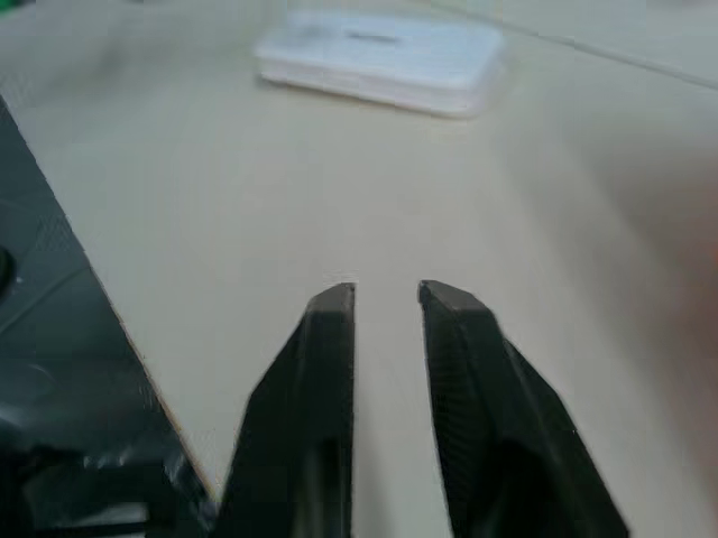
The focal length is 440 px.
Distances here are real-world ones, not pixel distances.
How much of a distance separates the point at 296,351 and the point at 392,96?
9.47 inches

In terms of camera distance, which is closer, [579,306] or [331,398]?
[331,398]

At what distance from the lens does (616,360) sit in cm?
15.9

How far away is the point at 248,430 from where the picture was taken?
6.2 cm

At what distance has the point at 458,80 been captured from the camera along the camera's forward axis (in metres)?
0.254

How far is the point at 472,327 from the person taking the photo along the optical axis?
0.231ft

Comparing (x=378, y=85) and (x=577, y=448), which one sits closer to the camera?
(x=577, y=448)

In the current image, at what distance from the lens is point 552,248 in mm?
195

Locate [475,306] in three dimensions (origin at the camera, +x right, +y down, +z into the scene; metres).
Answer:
(0.021, 0.007, 0.075)

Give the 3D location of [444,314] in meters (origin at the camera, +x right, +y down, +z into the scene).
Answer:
(0.016, 0.008, 0.077)

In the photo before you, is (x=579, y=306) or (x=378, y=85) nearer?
(x=579, y=306)

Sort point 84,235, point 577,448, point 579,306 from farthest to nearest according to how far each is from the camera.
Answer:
1. point 84,235
2. point 579,306
3. point 577,448

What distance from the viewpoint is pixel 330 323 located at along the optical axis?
74mm

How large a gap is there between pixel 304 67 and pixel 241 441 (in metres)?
0.283

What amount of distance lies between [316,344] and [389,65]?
0.246 m

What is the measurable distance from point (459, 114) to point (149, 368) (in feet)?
0.711

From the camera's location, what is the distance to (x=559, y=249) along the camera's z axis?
0.194 meters

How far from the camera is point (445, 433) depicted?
0.077m

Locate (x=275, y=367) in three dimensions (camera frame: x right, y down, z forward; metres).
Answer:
(-0.012, 0.016, 0.070)

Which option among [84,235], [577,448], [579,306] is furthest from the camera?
[84,235]

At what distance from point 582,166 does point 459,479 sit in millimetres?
207

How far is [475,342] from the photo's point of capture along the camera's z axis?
0.223 feet
